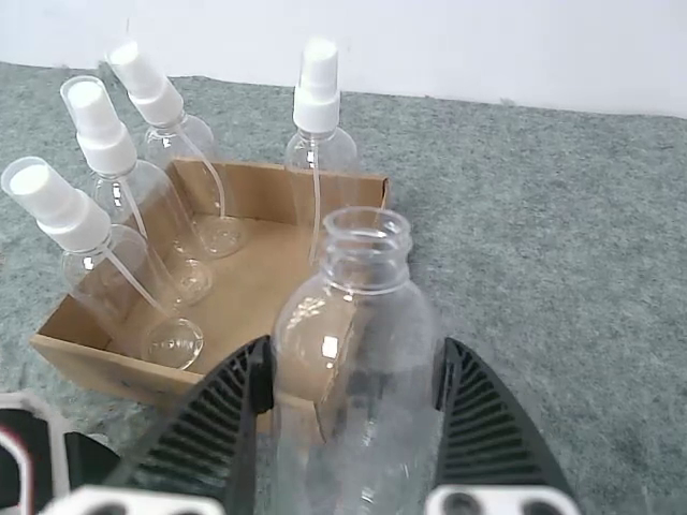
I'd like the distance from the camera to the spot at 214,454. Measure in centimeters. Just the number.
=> 9.1
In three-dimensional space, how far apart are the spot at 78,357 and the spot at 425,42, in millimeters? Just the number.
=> 380
